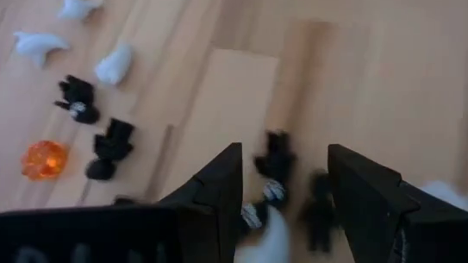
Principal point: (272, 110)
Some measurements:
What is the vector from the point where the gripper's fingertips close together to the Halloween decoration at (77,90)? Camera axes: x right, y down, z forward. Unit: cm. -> (-12.6, -3.1, 5.6)
